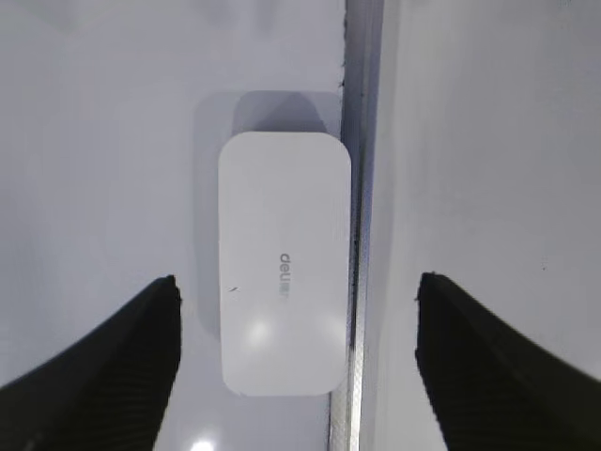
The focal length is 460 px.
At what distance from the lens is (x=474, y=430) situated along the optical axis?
8.8cm

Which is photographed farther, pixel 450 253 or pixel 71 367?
pixel 450 253

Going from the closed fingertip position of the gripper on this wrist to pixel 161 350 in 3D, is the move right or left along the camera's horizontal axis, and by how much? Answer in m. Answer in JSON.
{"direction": "left", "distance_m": 0.031}

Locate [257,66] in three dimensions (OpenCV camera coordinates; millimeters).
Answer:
(-23, -73, 236)

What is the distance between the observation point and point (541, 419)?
0.064m

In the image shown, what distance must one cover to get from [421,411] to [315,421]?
0.065 m

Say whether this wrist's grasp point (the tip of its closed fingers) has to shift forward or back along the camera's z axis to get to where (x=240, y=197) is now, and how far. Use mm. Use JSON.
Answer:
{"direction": "forward", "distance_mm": 96}

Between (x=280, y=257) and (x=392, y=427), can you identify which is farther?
(x=392, y=427)

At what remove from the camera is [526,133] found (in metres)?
0.254

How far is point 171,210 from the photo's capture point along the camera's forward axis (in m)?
0.246

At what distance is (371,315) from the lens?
0.880ft

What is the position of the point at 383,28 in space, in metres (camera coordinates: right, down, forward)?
(0.042, -0.093, 0.241)

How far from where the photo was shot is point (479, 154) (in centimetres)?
25.5

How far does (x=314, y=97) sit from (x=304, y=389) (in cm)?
15.1

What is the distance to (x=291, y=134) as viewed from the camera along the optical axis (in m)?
0.216

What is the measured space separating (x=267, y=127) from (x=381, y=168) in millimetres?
67

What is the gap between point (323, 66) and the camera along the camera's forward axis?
0.777 ft

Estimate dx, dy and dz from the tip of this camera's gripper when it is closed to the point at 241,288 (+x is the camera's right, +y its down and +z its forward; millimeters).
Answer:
(-29, 14, 105)

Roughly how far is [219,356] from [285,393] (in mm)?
44

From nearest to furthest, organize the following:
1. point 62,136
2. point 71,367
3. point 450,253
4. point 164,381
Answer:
point 71,367 < point 164,381 < point 62,136 < point 450,253

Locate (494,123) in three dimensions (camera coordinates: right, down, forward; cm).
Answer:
(10.4, -4.6, 25.2)

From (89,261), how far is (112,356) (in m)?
0.185

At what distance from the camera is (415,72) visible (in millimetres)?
246

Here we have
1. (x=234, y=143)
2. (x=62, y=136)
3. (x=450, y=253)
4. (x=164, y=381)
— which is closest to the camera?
(x=164, y=381)

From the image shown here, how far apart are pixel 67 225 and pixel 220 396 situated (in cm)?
12.7

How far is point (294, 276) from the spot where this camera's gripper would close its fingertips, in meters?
0.106
